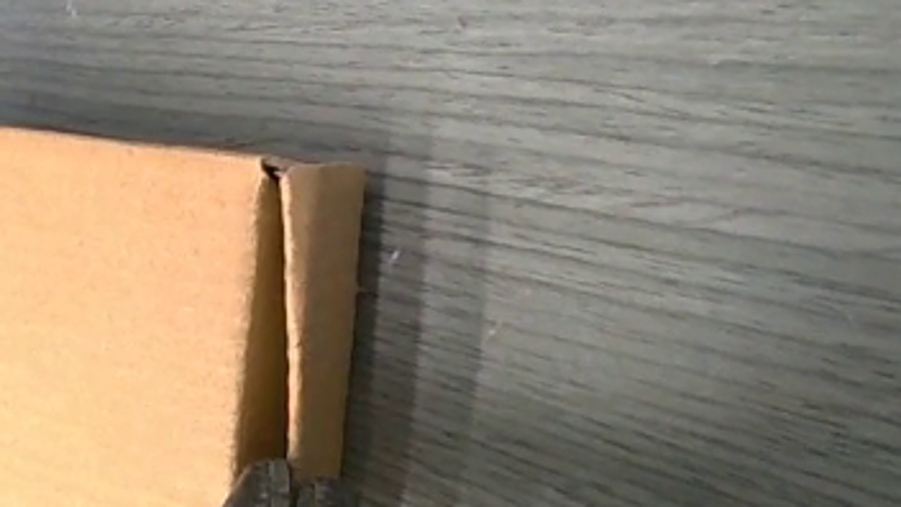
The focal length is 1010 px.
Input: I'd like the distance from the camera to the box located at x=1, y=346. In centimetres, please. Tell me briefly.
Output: Depth: 16.6 centimetres.
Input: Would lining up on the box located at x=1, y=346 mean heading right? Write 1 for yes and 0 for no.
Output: 0
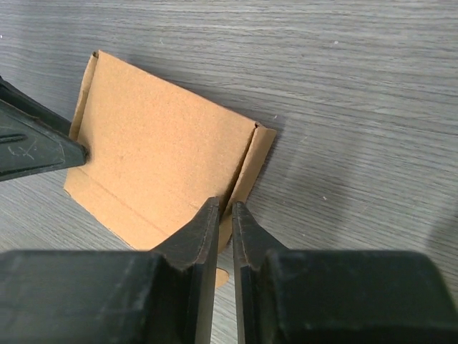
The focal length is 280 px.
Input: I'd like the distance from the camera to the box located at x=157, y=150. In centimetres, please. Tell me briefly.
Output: Depth: 16.5 centimetres.
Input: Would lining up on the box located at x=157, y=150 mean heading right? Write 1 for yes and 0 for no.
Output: 0
